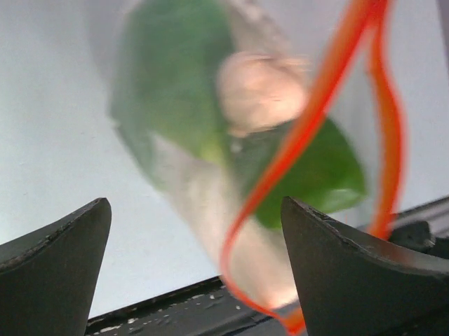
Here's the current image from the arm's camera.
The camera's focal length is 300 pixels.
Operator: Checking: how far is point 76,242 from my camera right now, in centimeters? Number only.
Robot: 10.4
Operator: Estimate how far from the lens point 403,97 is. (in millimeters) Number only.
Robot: 514
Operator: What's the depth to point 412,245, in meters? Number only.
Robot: 0.486
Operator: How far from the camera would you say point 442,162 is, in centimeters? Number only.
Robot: 55.0
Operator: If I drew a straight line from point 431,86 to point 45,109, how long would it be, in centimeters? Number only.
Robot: 59.7
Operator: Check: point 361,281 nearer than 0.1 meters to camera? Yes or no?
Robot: Yes
